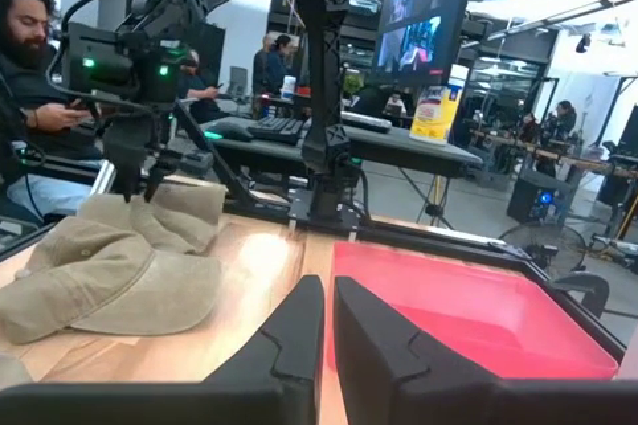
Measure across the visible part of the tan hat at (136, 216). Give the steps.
Real size ≈ 19.4 cm
Edges: (77, 215), (218, 219)
Apparent size = √((218 − 77)² + (219 − 215)²) = 141 px
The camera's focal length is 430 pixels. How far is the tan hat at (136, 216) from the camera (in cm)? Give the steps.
Distance = focal length × real size / apparent size = 430 × 19.4 / 141 = 59.2 cm
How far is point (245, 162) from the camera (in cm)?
113.0
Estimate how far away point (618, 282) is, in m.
3.391
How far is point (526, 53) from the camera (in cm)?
470.4
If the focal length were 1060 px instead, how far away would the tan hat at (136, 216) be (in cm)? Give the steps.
Distance = focal length × real size / apparent size = 1060 × 19.4 / 141 = 145.8 cm
